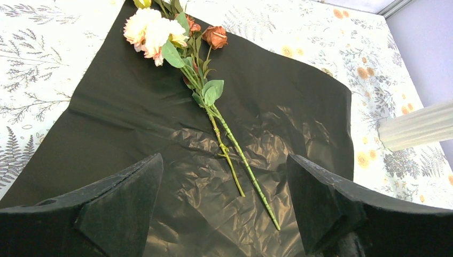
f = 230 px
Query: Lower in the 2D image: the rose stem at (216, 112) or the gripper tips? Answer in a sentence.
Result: In the 2D image, the gripper tips appear lower than the rose stem at (216, 112).
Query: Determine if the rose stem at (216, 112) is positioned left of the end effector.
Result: yes
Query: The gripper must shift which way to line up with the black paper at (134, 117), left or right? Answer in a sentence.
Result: Relative to the end effector, the black paper at (134, 117) falls on the left.
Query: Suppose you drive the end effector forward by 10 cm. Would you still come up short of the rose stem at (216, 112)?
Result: yes
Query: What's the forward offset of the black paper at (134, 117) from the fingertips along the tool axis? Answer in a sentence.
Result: Ignoring sideways offset, the black paper at (134, 117) is ahead of the fingertips along the gripper's axis by 16.4 cm.
